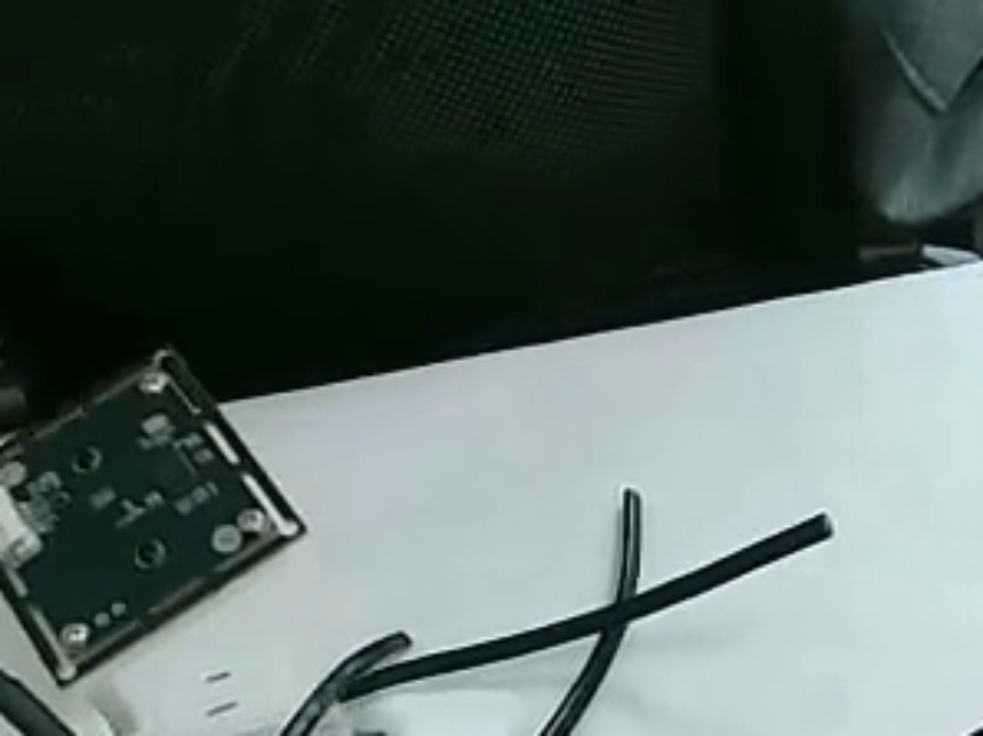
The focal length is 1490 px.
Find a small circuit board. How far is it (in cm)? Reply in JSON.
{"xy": [123, 509], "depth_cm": 20.8}
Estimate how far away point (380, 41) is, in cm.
52.0
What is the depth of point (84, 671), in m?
0.205
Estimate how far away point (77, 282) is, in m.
0.617
